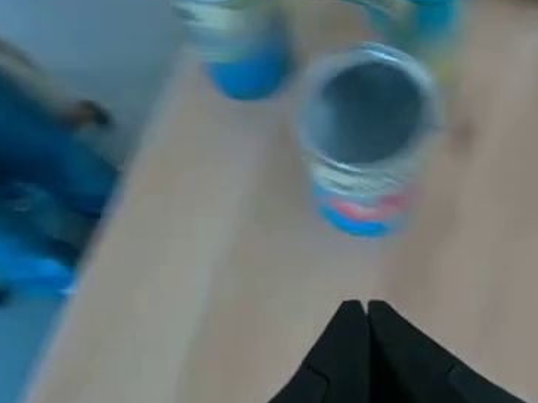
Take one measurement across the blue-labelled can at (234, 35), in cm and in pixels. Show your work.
Physical span ≈ 5.9 cm
Opposite edges: (194, 46), (285, 22)
Span in the image = √((285 − 194)² + (46 − 22)²) = 94 px
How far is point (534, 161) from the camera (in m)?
0.461
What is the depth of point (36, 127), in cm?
96.6
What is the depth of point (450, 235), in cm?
44.9
